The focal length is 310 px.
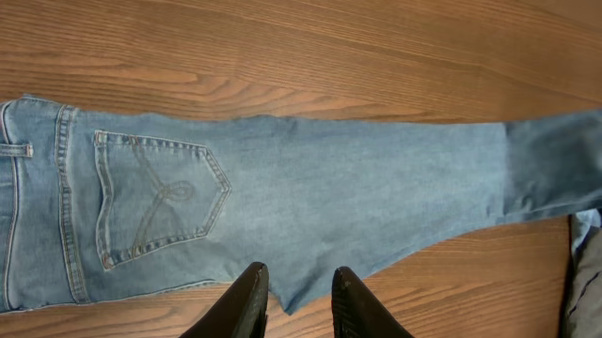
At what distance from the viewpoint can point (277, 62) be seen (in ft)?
1.390

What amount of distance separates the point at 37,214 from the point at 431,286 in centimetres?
53.1

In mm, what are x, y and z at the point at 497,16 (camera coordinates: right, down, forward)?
(373, -294, 578)

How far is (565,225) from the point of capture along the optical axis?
600 millimetres

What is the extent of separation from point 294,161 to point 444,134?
0.887ft

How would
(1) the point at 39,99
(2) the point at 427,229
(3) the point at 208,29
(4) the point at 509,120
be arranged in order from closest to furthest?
1. (1) the point at 39,99
2. (3) the point at 208,29
3. (2) the point at 427,229
4. (4) the point at 509,120

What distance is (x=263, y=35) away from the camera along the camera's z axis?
16.52 inches

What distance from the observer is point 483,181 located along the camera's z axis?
1.748ft

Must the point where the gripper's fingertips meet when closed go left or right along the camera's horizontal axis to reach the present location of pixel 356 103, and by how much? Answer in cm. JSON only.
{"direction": "right", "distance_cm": 8.4}

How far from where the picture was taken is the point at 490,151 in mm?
544

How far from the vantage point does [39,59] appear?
332 mm

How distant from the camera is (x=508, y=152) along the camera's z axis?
0.555 m

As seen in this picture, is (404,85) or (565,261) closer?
(404,85)

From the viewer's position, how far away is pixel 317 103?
17.29 inches

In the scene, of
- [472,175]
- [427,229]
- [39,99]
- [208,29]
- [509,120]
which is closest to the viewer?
[39,99]

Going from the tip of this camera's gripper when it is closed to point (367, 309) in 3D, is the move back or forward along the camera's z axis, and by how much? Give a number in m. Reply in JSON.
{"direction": "back", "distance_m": 0.031}

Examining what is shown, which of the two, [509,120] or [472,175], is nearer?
[472,175]

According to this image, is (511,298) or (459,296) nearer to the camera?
(459,296)

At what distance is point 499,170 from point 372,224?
0.915 ft

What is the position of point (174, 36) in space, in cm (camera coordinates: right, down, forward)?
(-16.0, -16.8, 38.0)

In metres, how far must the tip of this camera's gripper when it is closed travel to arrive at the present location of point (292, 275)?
0.331

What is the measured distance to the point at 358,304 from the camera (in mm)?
66

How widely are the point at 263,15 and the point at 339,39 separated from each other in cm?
11.6

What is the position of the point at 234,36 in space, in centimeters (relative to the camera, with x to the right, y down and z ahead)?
(-9.0, -17.9, 40.6)

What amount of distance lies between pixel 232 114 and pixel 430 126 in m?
0.320

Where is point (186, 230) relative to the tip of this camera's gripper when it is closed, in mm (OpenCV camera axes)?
(-138, 40, 273)

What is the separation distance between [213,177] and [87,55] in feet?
0.654
